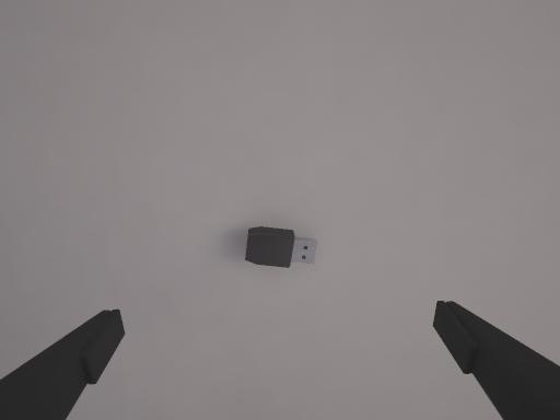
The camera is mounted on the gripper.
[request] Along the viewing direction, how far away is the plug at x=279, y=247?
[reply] I'd estimate 16.4 cm.
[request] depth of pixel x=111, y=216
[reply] Depth: 16.4 cm.
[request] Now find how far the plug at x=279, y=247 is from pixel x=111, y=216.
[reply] 8.3 cm or so.
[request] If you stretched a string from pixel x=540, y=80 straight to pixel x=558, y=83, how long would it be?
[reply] Somewhere around 0.8 cm.
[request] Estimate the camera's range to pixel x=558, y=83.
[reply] I'd say 15.0 cm.
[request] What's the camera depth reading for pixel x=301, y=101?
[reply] 14.8 cm.
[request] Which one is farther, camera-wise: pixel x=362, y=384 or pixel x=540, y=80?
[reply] Pixel x=362, y=384 sits farther back.
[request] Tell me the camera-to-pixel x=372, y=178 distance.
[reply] The depth is 16.2 cm.
